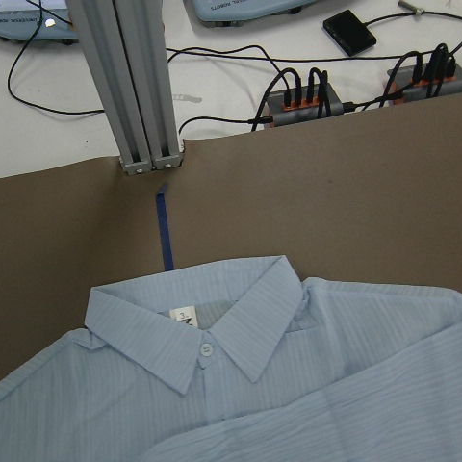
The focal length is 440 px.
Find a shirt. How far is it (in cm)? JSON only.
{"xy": [133, 380], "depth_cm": 44.0}
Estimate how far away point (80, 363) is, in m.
0.450
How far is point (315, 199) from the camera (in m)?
0.486
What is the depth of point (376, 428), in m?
0.403
